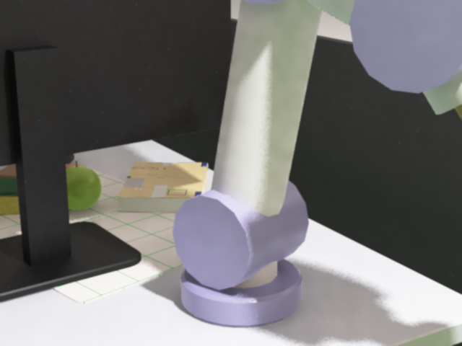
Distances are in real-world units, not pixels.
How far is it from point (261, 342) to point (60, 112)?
0.374 metres

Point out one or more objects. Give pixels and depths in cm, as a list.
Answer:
- book (162, 186): 130.3 cm

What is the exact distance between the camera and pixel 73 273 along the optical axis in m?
1.023

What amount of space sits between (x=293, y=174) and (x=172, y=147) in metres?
0.495

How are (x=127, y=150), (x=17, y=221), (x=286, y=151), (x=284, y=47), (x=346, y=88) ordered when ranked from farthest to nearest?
(x=127, y=150) > (x=346, y=88) > (x=17, y=221) > (x=286, y=151) > (x=284, y=47)

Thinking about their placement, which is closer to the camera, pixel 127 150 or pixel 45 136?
pixel 45 136

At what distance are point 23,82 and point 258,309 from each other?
38.0 centimetres

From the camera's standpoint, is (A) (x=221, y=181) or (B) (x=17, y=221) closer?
(A) (x=221, y=181)

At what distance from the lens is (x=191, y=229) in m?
0.920

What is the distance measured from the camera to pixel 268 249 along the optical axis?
2.972ft

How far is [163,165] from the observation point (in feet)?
4.629

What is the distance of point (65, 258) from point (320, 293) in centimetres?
33.0

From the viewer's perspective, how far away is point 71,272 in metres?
1.027

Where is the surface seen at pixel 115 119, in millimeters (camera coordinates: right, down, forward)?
(-151, -70, 1091)

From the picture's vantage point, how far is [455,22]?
2.122ft

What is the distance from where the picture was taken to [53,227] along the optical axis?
1046 millimetres

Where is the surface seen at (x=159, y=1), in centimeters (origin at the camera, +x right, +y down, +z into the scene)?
(-9.4, -22.4, 108.6)

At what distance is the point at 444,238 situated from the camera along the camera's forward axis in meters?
1.234
